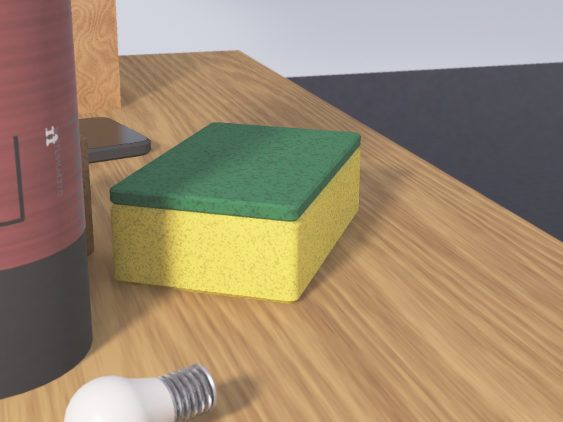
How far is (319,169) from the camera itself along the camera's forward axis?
1.217ft

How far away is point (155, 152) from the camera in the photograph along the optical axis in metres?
0.537

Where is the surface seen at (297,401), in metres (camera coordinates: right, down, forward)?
(0.005, 0.056, 0.277)

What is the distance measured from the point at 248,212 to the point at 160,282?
0.046m

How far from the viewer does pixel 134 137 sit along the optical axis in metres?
0.537

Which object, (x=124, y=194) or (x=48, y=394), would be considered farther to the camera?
(x=124, y=194)

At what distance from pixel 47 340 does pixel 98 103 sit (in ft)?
1.217

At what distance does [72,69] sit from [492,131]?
3923 mm

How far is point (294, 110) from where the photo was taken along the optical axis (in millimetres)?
640

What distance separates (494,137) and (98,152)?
142.25 inches

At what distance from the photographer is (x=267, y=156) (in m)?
0.389

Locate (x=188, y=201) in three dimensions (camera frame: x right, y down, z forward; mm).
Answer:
(-33, -3, 338)

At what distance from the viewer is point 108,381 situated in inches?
9.47

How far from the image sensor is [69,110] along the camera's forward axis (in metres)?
0.278

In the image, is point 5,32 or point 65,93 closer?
point 5,32

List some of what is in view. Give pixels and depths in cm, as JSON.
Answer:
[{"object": "bulb", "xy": [145, 398], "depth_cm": 24.2}]

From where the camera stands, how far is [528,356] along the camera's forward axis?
30.4 cm
